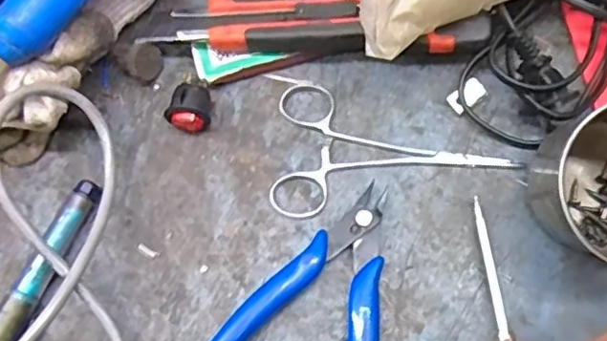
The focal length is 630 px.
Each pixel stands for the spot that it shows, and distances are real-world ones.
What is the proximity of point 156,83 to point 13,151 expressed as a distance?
75 millimetres

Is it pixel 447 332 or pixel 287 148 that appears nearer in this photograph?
pixel 447 332

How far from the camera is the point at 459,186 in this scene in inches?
12.08

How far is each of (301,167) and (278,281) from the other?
60 millimetres

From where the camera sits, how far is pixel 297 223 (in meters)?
0.306

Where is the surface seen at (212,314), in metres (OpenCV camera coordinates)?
(-0.041, 0.066, 0.296)

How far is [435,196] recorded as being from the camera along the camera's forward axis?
306 millimetres

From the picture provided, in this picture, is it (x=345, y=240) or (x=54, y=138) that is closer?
(x=345, y=240)

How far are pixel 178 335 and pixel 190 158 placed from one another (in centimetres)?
8.6

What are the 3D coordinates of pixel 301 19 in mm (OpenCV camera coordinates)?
(-1, -76, 314)

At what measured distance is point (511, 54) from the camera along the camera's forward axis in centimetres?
29.8

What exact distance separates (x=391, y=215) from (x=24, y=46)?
0.180m

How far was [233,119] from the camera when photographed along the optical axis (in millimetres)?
328

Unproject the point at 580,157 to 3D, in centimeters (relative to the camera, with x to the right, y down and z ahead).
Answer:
(13.6, -0.6, 29.5)

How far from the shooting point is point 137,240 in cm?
31.0

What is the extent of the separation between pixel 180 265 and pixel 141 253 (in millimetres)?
20

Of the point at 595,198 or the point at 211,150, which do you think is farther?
the point at 211,150

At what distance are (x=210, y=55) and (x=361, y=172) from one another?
0.098 meters

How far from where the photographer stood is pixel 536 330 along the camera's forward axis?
0.282 metres

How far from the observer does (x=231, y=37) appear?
1.039 feet

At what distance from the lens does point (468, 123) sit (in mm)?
317
